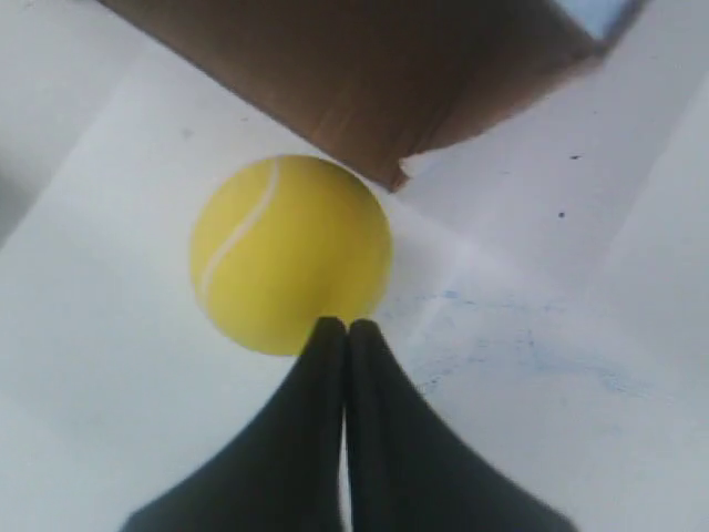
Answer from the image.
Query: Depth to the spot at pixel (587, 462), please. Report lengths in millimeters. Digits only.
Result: 191
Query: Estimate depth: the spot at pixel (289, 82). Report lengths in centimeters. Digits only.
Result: 19.6
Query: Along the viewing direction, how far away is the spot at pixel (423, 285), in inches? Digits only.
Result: 7.6
